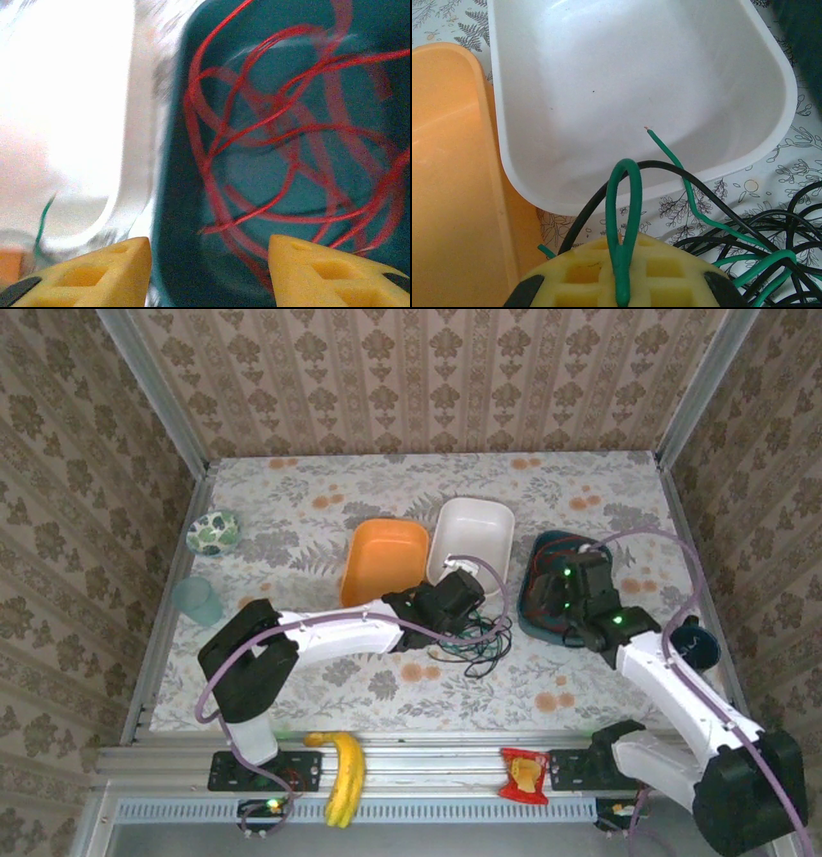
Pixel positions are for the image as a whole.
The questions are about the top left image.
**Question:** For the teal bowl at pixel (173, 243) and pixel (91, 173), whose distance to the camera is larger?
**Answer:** pixel (91, 173)

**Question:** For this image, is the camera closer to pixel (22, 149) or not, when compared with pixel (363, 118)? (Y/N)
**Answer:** N

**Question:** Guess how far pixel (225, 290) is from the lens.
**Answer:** 0.191 m

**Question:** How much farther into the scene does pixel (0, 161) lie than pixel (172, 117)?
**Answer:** 0.069 m

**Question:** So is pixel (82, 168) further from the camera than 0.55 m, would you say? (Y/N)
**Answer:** N

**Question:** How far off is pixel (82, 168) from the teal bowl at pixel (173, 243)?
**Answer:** 0.158 m

